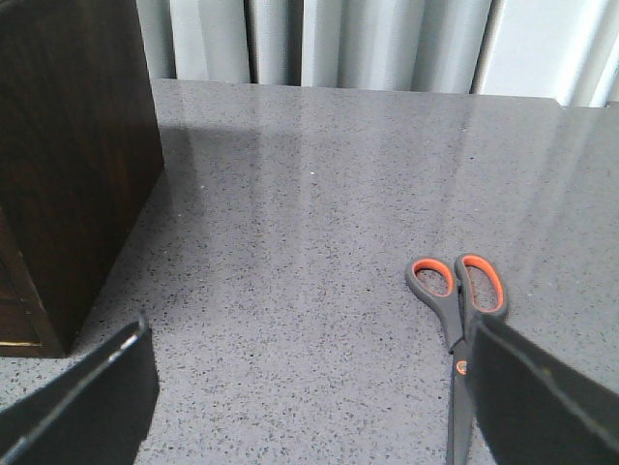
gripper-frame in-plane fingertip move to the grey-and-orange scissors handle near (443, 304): Right by 10.1cm, then down by 11.4cm.
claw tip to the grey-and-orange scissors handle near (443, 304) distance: 26.4cm.
